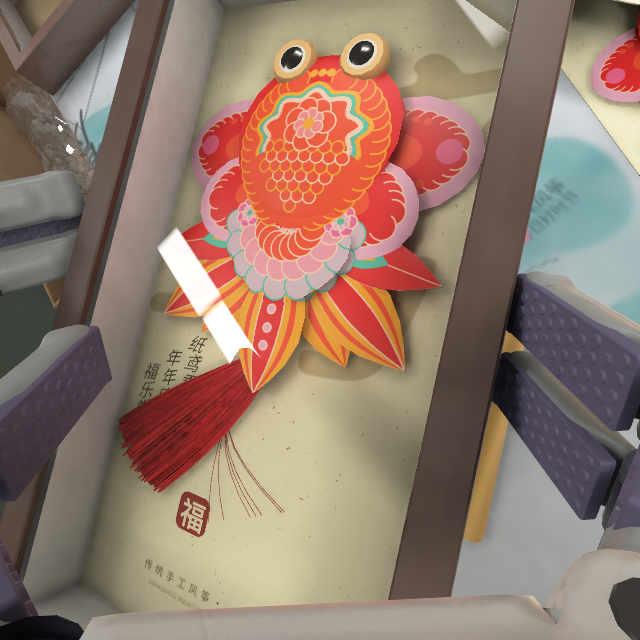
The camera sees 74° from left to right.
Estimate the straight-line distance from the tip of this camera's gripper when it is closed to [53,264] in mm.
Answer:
135

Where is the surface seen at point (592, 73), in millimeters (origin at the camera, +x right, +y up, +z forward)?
(174, 157, 271)

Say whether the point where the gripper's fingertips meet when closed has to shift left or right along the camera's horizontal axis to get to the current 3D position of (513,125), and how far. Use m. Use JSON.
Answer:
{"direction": "right", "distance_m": 0.060}

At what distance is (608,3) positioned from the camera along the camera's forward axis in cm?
27.6

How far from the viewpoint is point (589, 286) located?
25.7cm

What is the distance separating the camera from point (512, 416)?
12.7 centimetres

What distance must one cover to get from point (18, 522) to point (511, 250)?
0.709 ft

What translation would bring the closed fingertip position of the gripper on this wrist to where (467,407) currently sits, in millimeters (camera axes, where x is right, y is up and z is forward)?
(45, -16, -13)

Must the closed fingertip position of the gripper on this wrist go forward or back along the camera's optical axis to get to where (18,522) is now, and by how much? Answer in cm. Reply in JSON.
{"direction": "forward", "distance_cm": 4.8}

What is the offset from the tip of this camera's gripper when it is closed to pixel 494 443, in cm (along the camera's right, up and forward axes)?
(11.1, -6.8, 13.0)

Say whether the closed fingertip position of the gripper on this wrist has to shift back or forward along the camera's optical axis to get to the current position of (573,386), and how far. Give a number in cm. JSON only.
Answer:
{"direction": "back", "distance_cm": 3.1}

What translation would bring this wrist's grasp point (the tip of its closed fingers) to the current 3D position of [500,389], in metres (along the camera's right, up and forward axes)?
(0.061, -0.014, 0.005)

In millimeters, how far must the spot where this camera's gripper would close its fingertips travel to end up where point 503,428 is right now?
184

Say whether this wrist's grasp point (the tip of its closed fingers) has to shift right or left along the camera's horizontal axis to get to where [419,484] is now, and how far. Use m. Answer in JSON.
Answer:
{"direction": "right", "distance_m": 0.032}

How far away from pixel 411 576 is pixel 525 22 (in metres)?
0.163

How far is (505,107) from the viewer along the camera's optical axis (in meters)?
0.125

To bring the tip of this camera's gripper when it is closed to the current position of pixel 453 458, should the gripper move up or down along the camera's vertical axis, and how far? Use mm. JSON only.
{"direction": "down", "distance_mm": 30}

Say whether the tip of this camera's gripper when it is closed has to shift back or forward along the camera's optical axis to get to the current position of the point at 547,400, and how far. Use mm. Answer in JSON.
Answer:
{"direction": "back", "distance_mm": 20}

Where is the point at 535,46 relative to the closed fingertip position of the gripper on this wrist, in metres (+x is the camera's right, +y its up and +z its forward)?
(0.067, 0.088, -0.006)

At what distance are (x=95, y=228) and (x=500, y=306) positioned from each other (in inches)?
6.55
